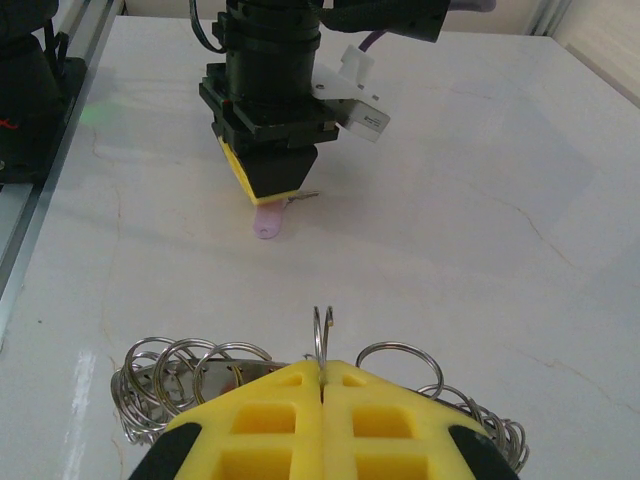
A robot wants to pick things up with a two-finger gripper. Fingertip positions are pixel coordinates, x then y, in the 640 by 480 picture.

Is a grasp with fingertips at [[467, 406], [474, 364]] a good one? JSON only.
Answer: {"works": false, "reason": "misses"}

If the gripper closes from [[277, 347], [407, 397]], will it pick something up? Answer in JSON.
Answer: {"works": false, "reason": "misses"}

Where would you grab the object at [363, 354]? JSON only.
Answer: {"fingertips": [[335, 342], [463, 398]]}

